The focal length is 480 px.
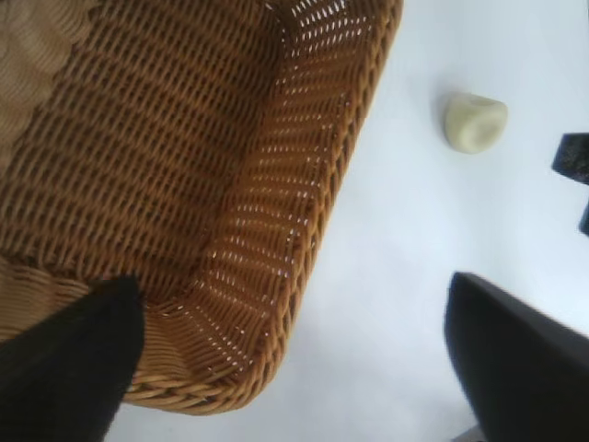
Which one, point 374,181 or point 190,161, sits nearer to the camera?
point 190,161

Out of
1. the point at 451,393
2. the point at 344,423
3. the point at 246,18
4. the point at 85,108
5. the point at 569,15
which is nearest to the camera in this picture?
the point at 85,108

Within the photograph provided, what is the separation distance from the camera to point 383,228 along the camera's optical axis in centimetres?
40.7

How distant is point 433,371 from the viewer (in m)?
0.444

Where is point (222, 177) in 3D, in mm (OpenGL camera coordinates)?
(-51, 20, -309)

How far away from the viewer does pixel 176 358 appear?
23.7 cm

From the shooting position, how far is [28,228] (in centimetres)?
24.6

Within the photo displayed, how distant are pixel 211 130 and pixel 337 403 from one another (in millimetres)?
238

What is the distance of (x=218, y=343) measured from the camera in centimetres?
25.7

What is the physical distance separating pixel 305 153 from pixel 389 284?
0.182 m

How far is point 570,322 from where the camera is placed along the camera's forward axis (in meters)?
0.568

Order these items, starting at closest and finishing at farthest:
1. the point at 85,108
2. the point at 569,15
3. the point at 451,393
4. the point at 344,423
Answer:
the point at 85,108 < the point at 344,423 < the point at 451,393 < the point at 569,15

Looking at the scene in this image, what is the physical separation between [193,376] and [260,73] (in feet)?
0.640

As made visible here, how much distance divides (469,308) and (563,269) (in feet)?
1.726

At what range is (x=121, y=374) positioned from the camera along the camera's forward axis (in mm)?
110

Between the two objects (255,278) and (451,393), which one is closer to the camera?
(255,278)

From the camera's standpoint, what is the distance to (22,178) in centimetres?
24.6

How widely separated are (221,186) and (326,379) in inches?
7.09

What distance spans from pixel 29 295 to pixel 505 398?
0.700 feet

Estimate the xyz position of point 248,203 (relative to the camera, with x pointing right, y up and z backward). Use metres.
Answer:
(-0.032, 0.003, -0.296)

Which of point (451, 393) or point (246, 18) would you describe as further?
point (451, 393)

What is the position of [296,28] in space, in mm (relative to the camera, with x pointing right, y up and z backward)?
(-2, 122, -323)

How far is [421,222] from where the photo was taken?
1.419 feet
